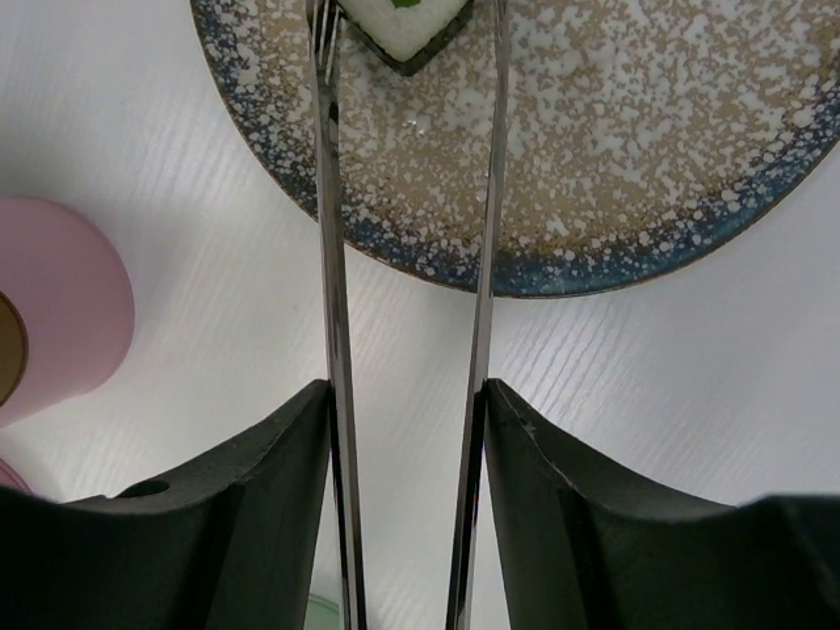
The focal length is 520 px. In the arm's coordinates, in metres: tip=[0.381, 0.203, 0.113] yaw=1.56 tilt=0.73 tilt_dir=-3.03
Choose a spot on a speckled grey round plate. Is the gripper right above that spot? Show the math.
Speckled grey round plate: pixel (630, 158)
Spot straight below the gripper: (431, 332)
Offset right in the image ≈ 0.083 m
Offset up in the image ≈ 0.077 m
Image right, in the arm's axes = (cos(yaw), sin(yaw)) = (cos(1.56), sin(1.56)) = (0.011, 1.000)
Image up, in the arm's axes = (-sin(yaw), cos(yaw)) = (-1.000, 0.011)
Move = offset right × image right + offset up × image up = 0.083 × (0.011, 1.000) + 0.077 × (-1.000, 0.011) = (-0.076, 0.084) m
New position = tip + move = (0.381, 0.203) + (-0.076, 0.084) = (0.305, 0.287) m
Distance to move = √((-0.076)² + 0.084²) = 0.113 m
Lined up (within 0.02 m)? 0.113 ≥ 0.02, so no
